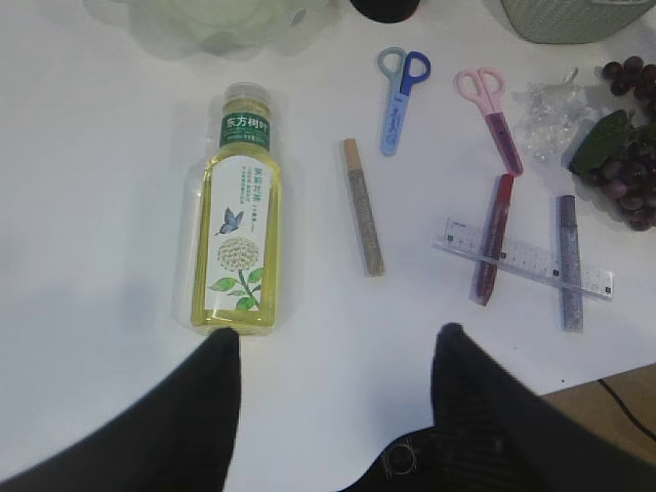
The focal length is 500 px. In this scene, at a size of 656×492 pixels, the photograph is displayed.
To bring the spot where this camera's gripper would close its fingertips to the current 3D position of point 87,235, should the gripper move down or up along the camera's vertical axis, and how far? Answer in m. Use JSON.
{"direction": "up", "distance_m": 0.027}

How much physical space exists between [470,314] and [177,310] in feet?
0.798

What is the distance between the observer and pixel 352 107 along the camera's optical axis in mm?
484

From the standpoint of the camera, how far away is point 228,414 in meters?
0.106

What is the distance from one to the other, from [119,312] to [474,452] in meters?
0.348

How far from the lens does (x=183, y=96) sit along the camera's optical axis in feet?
1.497

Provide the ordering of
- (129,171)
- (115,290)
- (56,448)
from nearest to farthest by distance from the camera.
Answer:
1. (56,448)
2. (115,290)
3. (129,171)

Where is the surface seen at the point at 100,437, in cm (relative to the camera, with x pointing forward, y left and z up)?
(7.5, 3.3, -3.1)

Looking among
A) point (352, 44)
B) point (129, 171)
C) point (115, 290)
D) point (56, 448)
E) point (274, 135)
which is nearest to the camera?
point (56, 448)

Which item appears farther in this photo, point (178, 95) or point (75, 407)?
point (178, 95)

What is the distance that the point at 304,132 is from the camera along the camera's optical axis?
466mm

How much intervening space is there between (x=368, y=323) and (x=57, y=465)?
0.358m

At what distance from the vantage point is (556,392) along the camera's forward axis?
0.426m

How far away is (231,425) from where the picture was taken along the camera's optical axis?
11.0 centimetres

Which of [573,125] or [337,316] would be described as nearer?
[337,316]

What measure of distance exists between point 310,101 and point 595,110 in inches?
11.91

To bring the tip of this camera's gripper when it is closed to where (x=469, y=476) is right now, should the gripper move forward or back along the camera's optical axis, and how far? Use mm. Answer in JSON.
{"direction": "back", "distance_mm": 26}

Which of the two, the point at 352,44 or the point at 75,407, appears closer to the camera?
the point at 75,407

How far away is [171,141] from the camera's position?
1.442 feet

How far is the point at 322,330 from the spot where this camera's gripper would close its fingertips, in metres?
0.291

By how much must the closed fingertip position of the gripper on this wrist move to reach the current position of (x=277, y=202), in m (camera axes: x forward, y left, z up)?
(0.266, 0.042, 0.052)

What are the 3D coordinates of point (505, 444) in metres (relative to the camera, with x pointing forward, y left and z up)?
(0.076, -0.027, -0.032)

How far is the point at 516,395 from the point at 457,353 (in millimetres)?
17

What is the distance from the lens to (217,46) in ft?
1.571

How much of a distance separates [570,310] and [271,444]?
0.278 metres

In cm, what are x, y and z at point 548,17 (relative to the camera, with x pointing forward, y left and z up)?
(51.0, -22.1, 21.2)

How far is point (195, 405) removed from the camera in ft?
0.281
